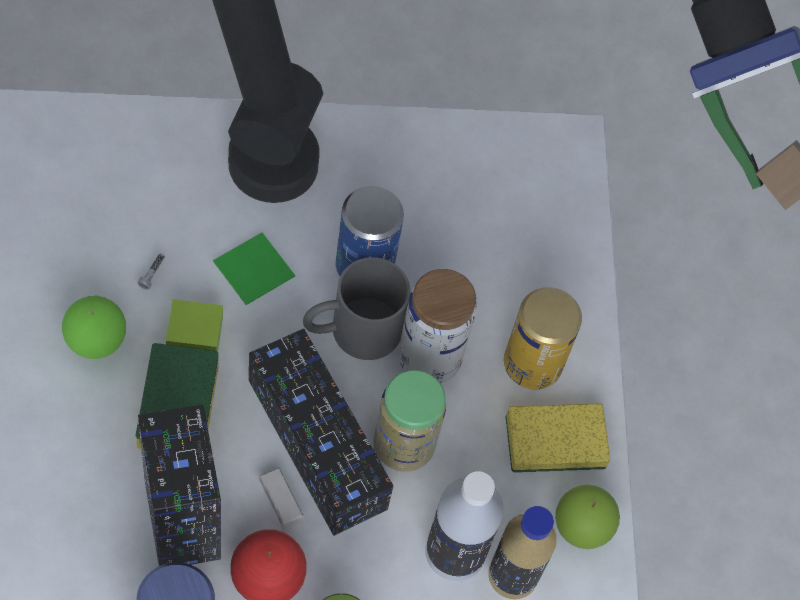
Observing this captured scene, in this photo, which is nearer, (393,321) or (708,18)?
(708,18)

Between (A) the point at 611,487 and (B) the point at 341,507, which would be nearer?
(B) the point at 341,507

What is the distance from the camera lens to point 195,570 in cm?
168.6

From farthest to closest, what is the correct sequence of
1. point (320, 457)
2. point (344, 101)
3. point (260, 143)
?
point (344, 101) → point (260, 143) → point (320, 457)

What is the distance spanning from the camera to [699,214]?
2.800m

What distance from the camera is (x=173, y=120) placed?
2.043 meters

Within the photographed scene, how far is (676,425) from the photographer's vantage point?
103.48 inches

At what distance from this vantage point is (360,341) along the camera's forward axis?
6.192 feet

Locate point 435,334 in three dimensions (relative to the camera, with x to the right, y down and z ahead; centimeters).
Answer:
(3.6, 3.5, 180.5)

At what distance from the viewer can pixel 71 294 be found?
1.930 m

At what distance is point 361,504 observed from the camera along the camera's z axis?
5.858 ft

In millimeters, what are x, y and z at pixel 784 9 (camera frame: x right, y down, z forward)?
(652, -493, 3003)

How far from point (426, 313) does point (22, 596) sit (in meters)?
0.494

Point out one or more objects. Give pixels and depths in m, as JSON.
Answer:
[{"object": "block", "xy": [195, 325], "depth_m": 1.892}, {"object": "mug", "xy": [369, 299], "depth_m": 1.955}]

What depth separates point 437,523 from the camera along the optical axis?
5.694ft

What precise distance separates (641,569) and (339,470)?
2.831ft

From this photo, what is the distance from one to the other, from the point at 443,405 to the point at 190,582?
30.6 cm

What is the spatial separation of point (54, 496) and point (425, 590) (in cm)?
39.4
